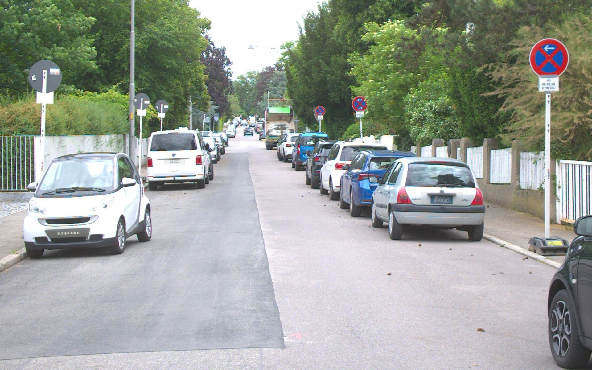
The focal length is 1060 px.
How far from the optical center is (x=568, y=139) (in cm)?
2113

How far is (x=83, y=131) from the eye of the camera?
112 feet

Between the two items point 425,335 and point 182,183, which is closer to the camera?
point 425,335

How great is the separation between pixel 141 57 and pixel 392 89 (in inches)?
689

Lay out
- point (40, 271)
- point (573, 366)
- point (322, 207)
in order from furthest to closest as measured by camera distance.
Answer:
point (322, 207) > point (40, 271) > point (573, 366)

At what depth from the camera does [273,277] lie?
12.7m

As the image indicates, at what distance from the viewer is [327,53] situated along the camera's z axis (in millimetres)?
77954

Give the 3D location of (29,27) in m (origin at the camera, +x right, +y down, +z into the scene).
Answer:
(-10.37, -5.98, 41.40)

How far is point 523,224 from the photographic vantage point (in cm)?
2143

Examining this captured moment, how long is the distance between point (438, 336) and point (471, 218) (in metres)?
8.74

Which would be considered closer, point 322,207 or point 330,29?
point 322,207

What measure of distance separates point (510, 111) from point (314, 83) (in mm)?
52535

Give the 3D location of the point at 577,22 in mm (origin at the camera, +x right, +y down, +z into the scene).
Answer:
(6026, -3368, 22495)

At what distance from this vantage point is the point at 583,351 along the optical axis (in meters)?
7.52

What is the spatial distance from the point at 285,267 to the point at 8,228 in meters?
8.68

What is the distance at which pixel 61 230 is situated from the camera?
15895mm

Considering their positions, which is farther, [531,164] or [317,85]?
[317,85]

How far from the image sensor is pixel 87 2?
51.5 meters

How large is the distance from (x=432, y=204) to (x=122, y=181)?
514cm

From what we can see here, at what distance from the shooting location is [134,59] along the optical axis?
5296 cm

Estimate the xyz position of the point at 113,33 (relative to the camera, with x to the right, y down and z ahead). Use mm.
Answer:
(-9215, -7491, 53835)

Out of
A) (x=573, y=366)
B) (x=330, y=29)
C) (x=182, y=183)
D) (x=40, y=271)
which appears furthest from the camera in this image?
(x=330, y=29)

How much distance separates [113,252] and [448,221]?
18.1 ft
